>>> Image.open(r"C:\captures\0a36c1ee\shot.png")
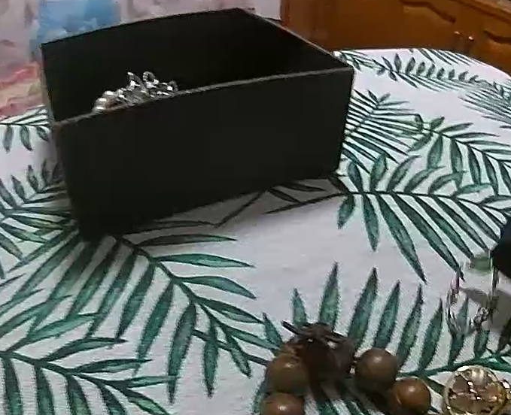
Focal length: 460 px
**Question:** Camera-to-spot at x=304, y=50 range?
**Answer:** approx. 228 mm

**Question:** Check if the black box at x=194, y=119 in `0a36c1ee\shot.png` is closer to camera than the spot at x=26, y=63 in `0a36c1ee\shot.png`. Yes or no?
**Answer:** yes

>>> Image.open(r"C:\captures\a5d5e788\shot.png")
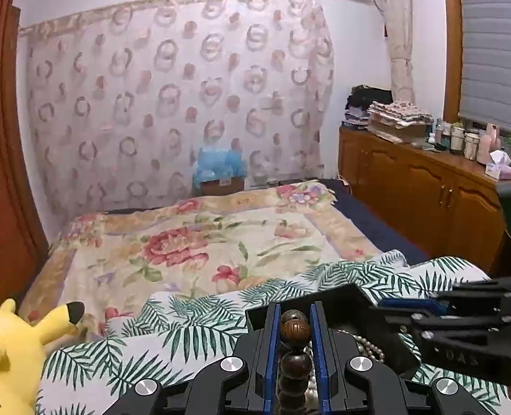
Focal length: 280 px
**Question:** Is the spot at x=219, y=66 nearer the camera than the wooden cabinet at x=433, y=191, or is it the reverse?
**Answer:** the wooden cabinet at x=433, y=191

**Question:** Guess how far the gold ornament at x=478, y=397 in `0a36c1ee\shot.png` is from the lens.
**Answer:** approx. 128 mm

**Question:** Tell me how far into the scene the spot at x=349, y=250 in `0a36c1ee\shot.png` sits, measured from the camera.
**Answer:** approx. 186 mm

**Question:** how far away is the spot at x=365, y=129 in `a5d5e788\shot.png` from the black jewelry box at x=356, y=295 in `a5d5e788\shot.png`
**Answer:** approx. 1911 mm

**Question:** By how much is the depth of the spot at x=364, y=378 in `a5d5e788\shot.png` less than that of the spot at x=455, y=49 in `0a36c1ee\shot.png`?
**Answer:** 1282 mm

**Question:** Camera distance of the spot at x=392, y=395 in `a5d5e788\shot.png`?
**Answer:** approx. 52 mm

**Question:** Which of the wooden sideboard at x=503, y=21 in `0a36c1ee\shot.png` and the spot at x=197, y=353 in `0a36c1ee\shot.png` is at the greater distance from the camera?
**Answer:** the wooden sideboard at x=503, y=21 in `0a36c1ee\shot.png`

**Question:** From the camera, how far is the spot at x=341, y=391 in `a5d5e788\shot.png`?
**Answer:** approx. 60 mm

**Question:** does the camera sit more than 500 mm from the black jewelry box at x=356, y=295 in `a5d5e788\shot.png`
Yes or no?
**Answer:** no

